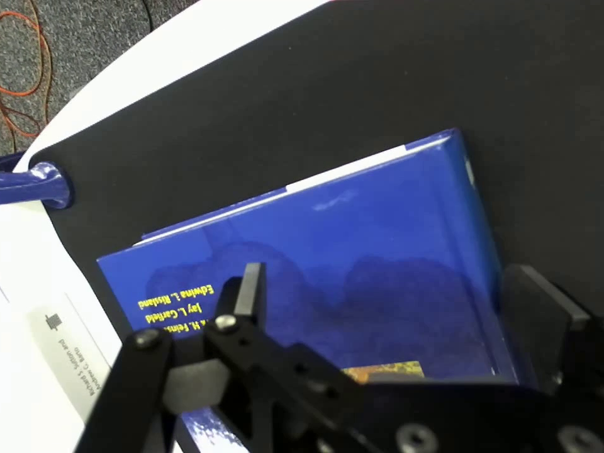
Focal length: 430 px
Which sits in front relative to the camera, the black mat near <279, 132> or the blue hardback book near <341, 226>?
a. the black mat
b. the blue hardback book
b. the blue hardback book

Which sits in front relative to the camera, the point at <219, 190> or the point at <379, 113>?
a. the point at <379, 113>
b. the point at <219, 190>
a. the point at <379, 113>

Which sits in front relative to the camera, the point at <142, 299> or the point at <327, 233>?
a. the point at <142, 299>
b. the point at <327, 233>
b. the point at <327, 233>

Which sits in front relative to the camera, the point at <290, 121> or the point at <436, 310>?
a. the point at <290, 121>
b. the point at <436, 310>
b. the point at <436, 310>

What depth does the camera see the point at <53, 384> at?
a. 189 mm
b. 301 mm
b. 301 mm

